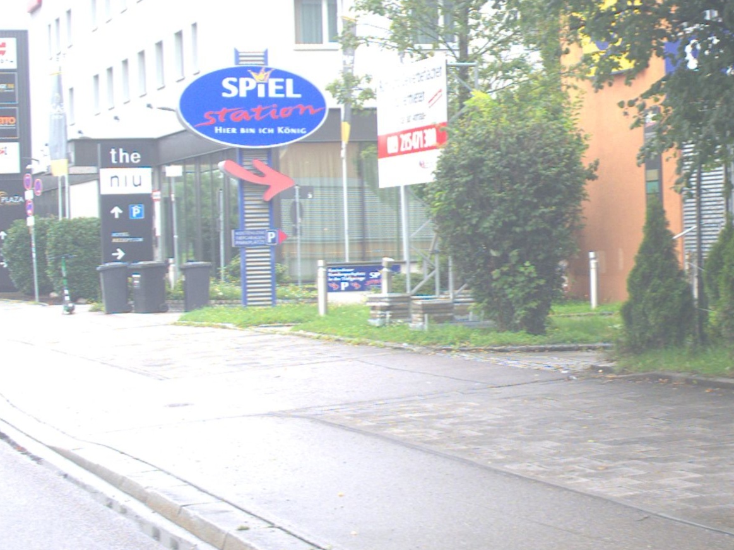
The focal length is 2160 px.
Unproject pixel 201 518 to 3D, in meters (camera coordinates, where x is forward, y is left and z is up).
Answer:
(12.11, 0.92, -1.35)

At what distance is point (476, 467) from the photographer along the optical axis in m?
13.4

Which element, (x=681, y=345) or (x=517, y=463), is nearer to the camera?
(x=517, y=463)

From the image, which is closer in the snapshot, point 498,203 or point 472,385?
point 472,385

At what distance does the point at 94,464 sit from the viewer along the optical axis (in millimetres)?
16008

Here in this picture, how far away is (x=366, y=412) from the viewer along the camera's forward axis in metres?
17.6

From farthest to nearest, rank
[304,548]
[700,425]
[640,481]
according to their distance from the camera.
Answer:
1. [700,425]
2. [640,481]
3. [304,548]

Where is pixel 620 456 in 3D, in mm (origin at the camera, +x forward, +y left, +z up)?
(13450, -1577, -1129)

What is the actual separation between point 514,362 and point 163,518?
9.56m

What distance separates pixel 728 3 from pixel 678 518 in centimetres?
989

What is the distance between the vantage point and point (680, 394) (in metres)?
16.9

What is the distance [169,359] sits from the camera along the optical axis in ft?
89.9

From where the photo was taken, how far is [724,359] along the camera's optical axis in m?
17.5

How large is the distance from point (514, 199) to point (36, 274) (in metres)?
42.4

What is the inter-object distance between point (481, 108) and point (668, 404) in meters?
13.3

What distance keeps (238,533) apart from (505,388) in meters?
8.07

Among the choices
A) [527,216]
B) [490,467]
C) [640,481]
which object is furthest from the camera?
[527,216]

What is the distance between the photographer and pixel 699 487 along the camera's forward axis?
11.7 m

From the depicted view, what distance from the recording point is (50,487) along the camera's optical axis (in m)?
14.5

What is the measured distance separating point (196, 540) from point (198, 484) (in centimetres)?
177

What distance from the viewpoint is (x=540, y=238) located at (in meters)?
24.6

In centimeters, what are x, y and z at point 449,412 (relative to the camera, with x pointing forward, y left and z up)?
(1693, -64, -108)

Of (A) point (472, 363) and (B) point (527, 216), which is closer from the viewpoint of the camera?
(A) point (472, 363)
